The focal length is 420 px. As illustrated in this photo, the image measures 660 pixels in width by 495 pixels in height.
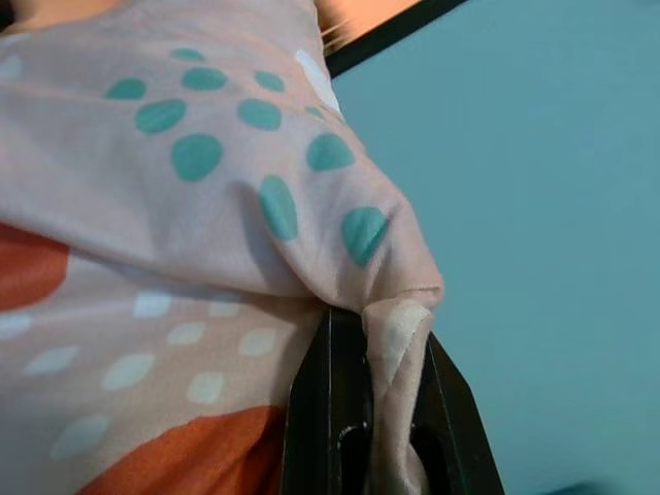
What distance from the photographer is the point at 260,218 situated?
9.1 cm

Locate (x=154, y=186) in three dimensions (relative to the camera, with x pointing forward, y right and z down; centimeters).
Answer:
(9.7, -4.1, -1.3)

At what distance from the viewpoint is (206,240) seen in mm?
93

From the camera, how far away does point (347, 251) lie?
0.089 m

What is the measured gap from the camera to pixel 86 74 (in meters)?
0.115

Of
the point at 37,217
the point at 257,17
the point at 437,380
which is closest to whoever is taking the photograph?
the point at 437,380

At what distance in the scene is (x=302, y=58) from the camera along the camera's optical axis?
0.157 m

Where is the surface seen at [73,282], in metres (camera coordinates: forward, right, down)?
(0.097, -0.060, 0.009)

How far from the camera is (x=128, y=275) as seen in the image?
0.098 meters

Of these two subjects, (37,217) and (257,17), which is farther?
(257,17)

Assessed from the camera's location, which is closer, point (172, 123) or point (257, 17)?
point (172, 123)

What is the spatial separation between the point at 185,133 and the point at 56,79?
50 millimetres

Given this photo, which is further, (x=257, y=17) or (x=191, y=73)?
(x=257, y=17)

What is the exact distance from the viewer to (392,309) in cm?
7.2

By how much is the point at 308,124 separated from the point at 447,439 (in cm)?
7.3

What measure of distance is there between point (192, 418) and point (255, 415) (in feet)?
0.039

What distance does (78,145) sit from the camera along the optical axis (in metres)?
0.099

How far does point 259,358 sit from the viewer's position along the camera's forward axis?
0.090 meters

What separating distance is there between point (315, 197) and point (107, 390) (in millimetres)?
57

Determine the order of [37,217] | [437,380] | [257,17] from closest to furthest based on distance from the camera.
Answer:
[437,380] → [37,217] → [257,17]

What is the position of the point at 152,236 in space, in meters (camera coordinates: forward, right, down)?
(0.097, -0.041, -0.001)

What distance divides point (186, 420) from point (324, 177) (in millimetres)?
57

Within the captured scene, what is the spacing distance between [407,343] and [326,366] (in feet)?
0.051
